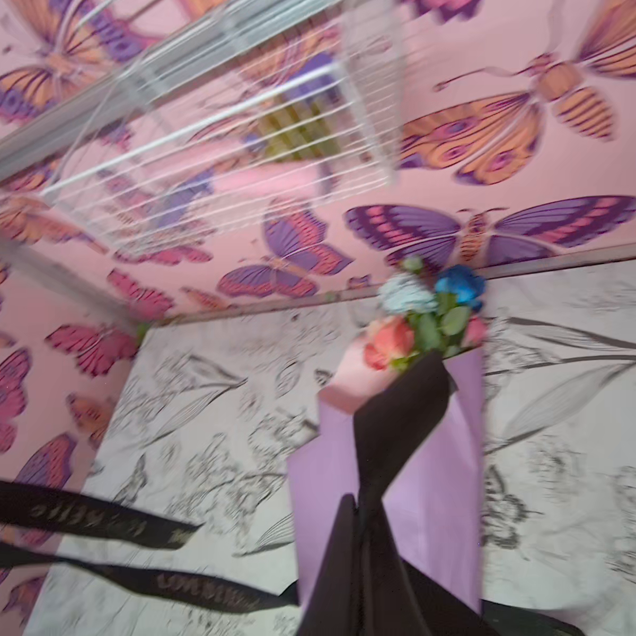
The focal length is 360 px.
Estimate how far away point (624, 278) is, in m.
0.462
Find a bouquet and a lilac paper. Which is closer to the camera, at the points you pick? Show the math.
Bouquet: at (432, 321), depth ≈ 48.1 cm
Lilac paper: at (442, 555), depth ≈ 39.4 cm
Depths: 39.4 < 48.1
Closer: lilac paper
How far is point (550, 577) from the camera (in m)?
0.357
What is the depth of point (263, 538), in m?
0.497
